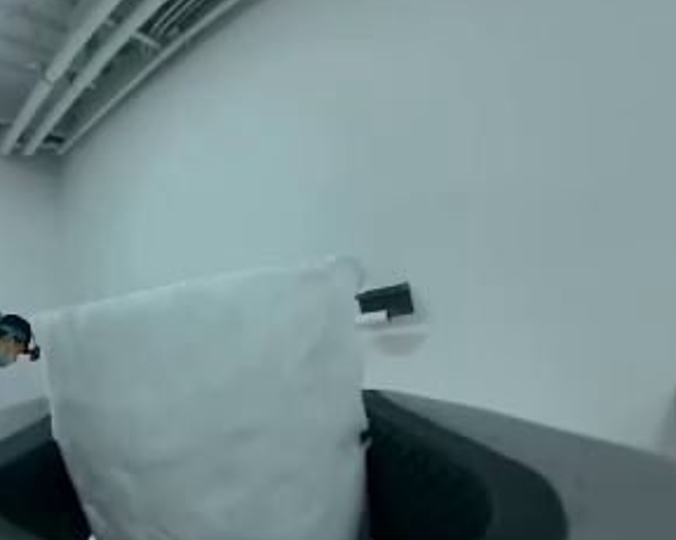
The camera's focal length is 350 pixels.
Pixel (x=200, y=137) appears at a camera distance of 1.55 metres.
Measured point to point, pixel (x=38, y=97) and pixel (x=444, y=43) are 2.20 metres apart.
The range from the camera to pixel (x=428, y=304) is 1.19 metres.
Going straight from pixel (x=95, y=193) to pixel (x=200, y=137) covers 1.06 metres.
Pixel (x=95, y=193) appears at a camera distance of 1.96 metres.
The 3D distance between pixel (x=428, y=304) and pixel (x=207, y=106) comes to 1.32 metres.
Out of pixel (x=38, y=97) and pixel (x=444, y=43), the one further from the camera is pixel (x=38, y=97).
